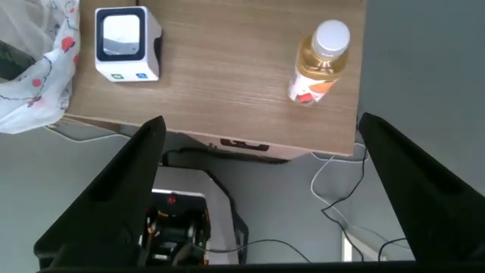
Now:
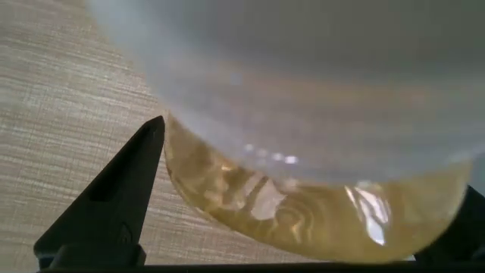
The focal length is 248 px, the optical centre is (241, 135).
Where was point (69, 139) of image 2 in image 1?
[209, 80]
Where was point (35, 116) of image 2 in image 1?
[195, 72]
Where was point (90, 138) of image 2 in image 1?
[218, 79]
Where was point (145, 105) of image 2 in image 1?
[238, 63]
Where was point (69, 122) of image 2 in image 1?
[208, 73]
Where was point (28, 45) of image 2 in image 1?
[187, 45]
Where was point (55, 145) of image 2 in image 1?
[205, 83]
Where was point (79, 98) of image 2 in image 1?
[211, 64]
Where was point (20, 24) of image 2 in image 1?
[183, 37]
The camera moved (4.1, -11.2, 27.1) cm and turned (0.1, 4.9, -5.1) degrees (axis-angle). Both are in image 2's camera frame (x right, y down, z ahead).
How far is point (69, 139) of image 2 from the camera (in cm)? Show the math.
Same point in image 1: (209, 80)
Lens distortion: small
Corrected for the turn = (209, 80) rotated by (-0.1, -4.9, 5.1) degrees = (192, 76)
Disparity in x = 192 − 69 = 123 px
Pixels from centre = 192 − 241 = -49 px
Depth = (focal length × move right − pixels from centre × move ahead) / disparity = (248 × 4.1 − (-49) × 27.1) / 123 = (1016.8 − (-1327.9)) / 123 = 2344.7 / 123 = 19.1 cm
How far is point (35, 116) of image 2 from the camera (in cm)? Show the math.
Same point in image 1: (195, 72)
Lens distortion: small
Corrected for the turn = (195, 72) rotated by (-0.1, -4.9, 5.1) degrees = (179, 66)
Disparity in x = 179 − 35 = 144 px
Pixels from centre = 179 − 241 = -62 px
Depth = (focal length × move right − pixels from centre × move ahead) / disparity = (248 × 4.1 − (-62) × 27.1) / 144 = (1016.8 − (-1680.2)) / 144 = 2697 / 144 = 18.7 cm
